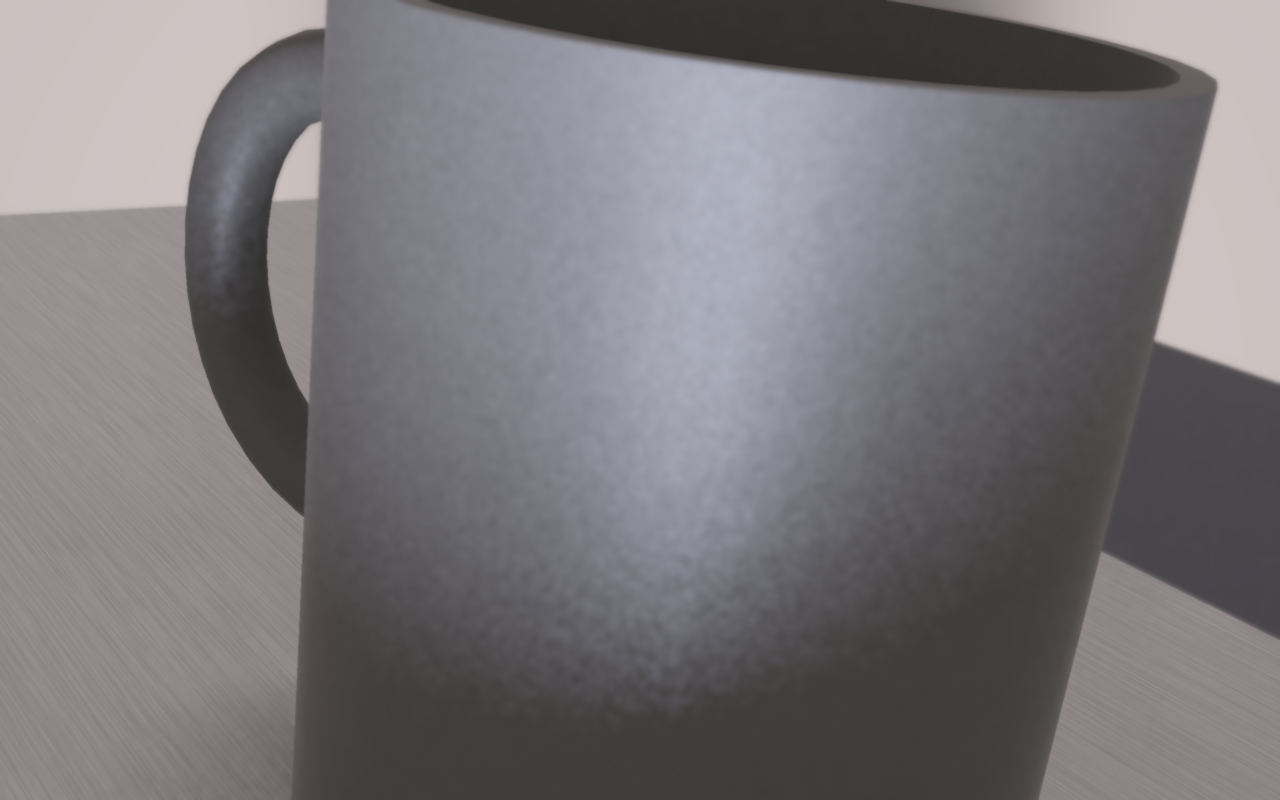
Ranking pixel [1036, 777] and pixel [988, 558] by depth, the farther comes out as pixel [1036, 777].
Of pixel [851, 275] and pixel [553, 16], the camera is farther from pixel [553, 16].
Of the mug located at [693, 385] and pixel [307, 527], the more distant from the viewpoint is pixel [307, 527].
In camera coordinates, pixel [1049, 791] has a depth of 6.8 inches.
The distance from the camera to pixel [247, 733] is 6.5 inches.
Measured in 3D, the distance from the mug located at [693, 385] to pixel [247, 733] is 3.4 inches.
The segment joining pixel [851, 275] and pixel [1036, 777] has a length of 2.4 inches.
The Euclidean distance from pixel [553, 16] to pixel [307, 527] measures 2.5 inches.
